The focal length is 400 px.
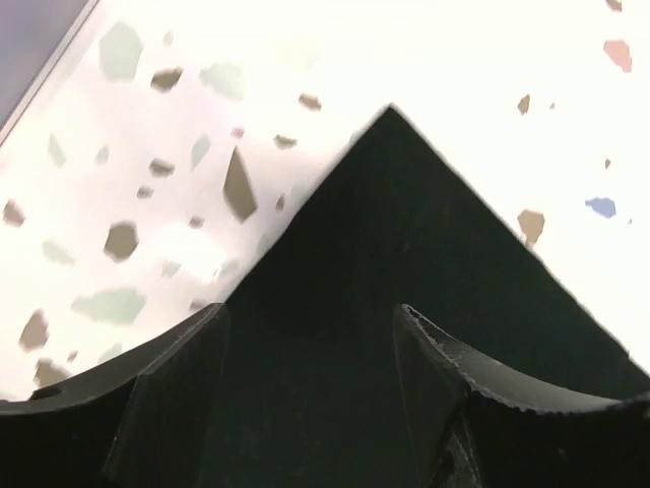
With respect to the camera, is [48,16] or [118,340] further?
[118,340]

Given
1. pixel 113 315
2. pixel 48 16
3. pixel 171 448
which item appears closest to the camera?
pixel 171 448

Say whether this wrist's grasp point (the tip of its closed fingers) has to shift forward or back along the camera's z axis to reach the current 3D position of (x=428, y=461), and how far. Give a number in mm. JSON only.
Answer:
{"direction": "back", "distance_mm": 48}

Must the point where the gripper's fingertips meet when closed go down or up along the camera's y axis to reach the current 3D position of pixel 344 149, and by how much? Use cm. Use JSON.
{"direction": "up", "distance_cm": 7.0}

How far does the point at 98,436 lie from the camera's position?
0.065 metres

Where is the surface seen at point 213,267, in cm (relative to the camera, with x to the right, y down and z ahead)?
(-5.7, 1.0, 19.2)

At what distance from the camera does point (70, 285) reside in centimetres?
18.8

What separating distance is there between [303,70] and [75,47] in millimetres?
97

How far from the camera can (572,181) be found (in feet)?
0.646

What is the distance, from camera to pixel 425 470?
4.09 inches

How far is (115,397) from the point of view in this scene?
7.0 cm

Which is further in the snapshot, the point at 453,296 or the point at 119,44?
the point at 453,296

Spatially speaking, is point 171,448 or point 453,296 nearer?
point 171,448

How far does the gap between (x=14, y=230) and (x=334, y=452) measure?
7.65 inches

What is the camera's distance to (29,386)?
19.7 centimetres

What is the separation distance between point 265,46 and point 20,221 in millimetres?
137

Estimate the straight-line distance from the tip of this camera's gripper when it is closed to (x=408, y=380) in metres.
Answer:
0.044

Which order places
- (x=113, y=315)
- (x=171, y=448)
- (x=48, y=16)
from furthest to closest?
1. (x=113, y=315)
2. (x=48, y=16)
3. (x=171, y=448)

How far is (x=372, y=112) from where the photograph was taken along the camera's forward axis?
182mm

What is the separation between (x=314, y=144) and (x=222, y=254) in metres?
0.068

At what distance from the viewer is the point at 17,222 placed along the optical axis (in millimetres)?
180

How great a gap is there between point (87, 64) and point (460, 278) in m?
0.198

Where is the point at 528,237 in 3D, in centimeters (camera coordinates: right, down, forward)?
(10.1, -0.5, 20.1)

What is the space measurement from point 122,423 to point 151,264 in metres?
0.128

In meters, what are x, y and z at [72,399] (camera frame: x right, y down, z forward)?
(-0.044, 0.026, 0.066)

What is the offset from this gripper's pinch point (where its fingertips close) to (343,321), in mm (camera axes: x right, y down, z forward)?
(14, 13, 53)

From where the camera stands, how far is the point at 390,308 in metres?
0.201
